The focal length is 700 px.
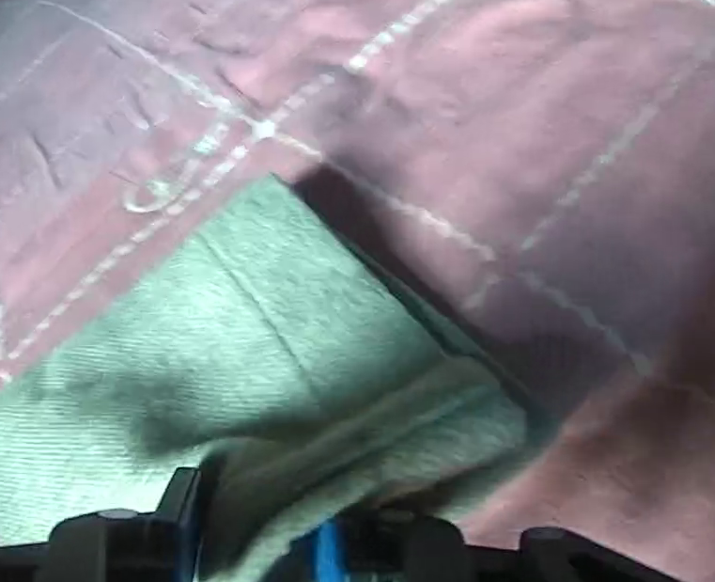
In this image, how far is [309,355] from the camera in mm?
159

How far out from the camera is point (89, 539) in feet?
0.28

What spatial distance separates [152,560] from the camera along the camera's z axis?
0.09 meters

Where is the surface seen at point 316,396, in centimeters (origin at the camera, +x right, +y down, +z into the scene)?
(-0.9, 2.3, 15.3)

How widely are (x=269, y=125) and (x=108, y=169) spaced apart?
0.09 meters

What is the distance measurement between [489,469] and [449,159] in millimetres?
114

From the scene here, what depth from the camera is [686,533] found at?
0.12 m

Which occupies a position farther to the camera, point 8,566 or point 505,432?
point 505,432

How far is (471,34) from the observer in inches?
10.32

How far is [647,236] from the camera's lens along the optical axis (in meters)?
0.17

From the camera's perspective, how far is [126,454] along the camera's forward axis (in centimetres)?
16.3

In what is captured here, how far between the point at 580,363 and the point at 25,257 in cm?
24.9

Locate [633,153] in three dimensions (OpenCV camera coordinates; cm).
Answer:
(8.1, -4.0, 19.0)

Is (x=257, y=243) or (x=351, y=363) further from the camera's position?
(x=257, y=243)

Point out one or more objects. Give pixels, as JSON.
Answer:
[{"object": "pants", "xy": [274, 341]}]

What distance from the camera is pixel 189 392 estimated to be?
16.7 cm

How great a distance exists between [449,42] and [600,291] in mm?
140

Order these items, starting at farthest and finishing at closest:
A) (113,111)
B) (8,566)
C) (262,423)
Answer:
(113,111) > (262,423) > (8,566)
